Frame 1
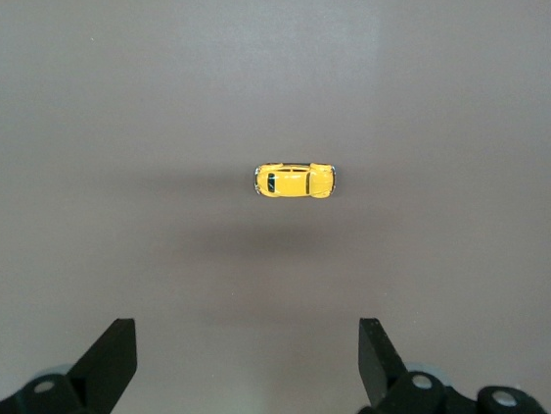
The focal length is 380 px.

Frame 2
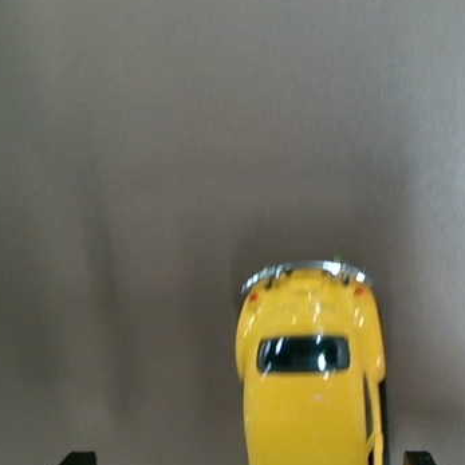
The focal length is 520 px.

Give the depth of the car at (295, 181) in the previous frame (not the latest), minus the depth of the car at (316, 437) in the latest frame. 373 mm
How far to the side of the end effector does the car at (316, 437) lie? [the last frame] Right 19 mm
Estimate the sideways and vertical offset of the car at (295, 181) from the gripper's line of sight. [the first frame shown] Right 40 mm, up 33 mm
